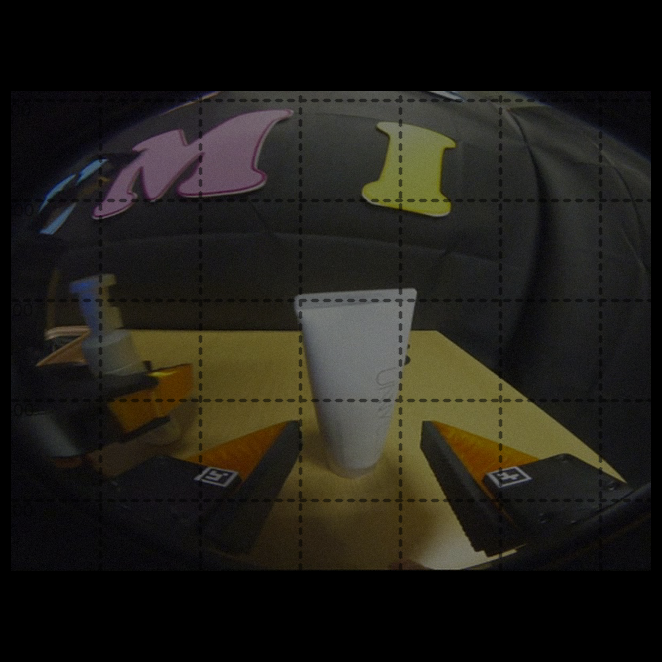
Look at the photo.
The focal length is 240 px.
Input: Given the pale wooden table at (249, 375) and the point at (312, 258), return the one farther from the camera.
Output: The point at (312, 258).
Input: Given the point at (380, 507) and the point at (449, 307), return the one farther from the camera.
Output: The point at (449, 307).
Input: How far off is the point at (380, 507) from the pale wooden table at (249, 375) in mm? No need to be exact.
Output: 251 millimetres.
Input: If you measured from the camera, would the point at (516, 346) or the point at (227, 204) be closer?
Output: The point at (227, 204).
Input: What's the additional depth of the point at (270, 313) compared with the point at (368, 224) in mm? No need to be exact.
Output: 75 millimetres.
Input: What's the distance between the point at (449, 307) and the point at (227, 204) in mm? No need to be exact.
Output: 496 millimetres.
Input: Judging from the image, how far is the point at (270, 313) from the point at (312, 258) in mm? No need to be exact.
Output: 138 millimetres.
